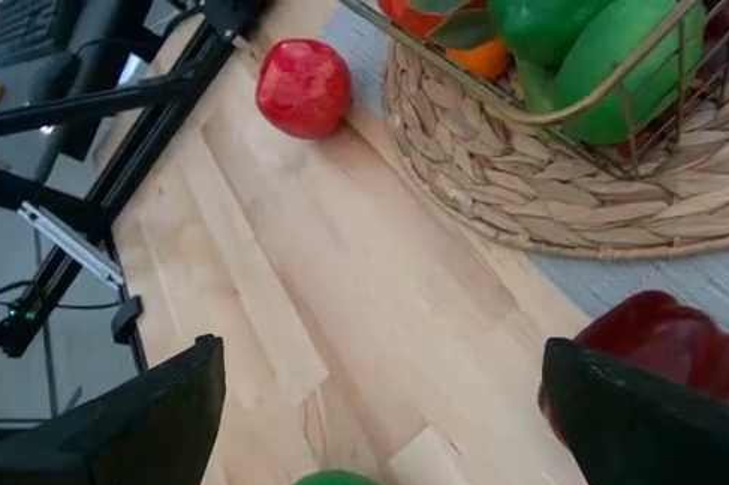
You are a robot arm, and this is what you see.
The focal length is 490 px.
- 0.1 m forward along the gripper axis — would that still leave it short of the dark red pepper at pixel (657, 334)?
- Nope
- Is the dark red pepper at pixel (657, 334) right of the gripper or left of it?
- Should be right.
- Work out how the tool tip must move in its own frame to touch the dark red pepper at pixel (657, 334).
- You'd move 0.118 m to the right, 0.038 m down and 0.082 m forward.
